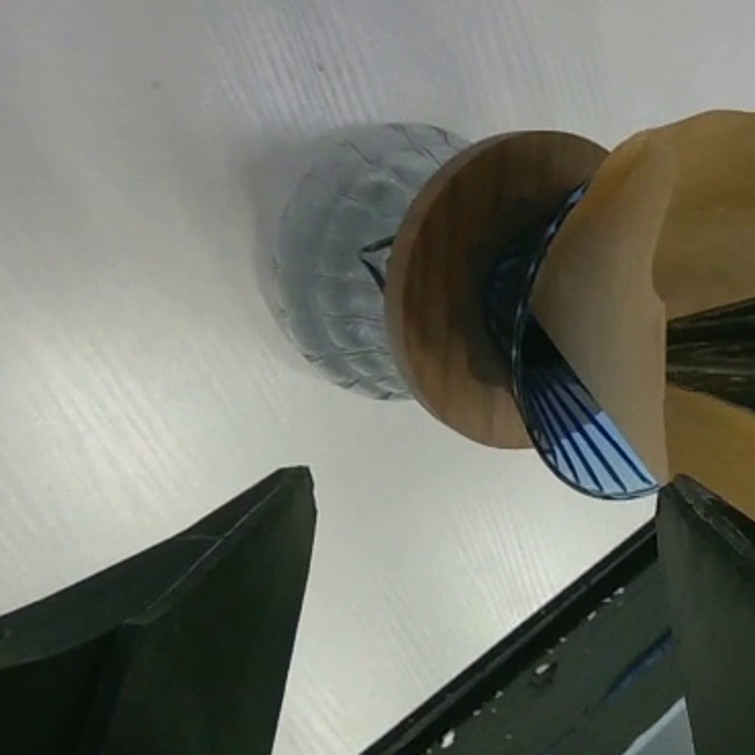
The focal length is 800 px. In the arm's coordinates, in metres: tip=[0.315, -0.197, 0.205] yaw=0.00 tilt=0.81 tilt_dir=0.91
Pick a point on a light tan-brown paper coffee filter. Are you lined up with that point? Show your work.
Light tan-brown paper coffee filter: at (717, 209)
Going straight down, the gripper lands at: (217, 337)
Gap right in the image ≈ 0.084 m
Gap up in the image ≈ 0.050 m
Image right, in the arm's axes = (cos(yaw), sin(yaw)) = (cos(0.00), sin(0.00)) = (1.000, 0.000)
Image up, in the arm's axes = (-sin(yaw), cos(yaw)) = (0.000, 1.000)
Move = gap right × image right + gap up × image up = 0.084 × (1.000, 0.000) + 0.050 × (0.000, 1.000) = (0.084, 0.050) m
Target = tip + move = (0.315, -0.197) + (0.084, 0.050) = (0.399, -0.147) m
Length of the move = √(0.084² + 0.050²) = 0.098 m
Lined up (within 0.02 m)? 0.098 ≥ 0.02, so no
